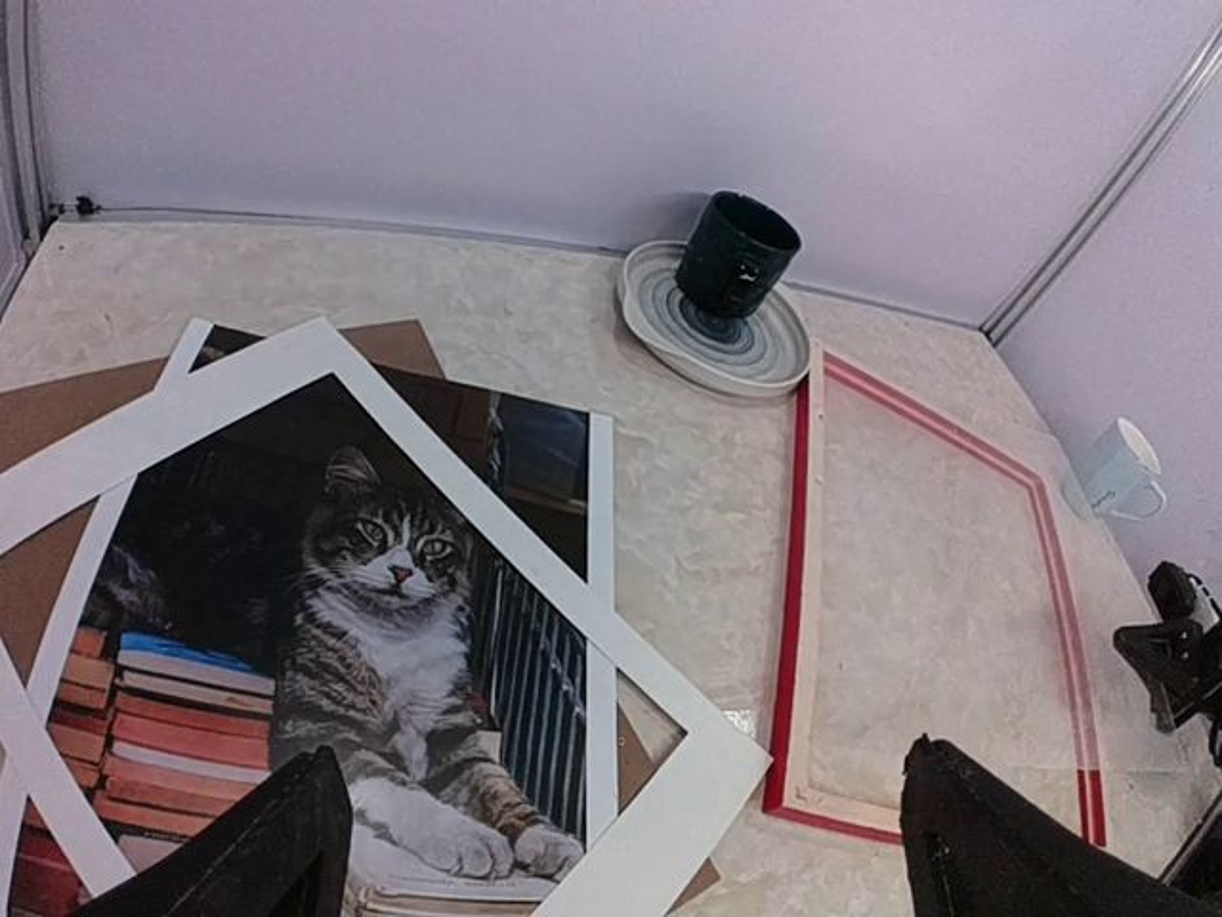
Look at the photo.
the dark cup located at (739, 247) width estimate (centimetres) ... 8
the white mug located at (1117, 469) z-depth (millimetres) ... 605
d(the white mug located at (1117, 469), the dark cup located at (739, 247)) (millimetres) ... 500
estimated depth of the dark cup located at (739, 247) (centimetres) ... 53
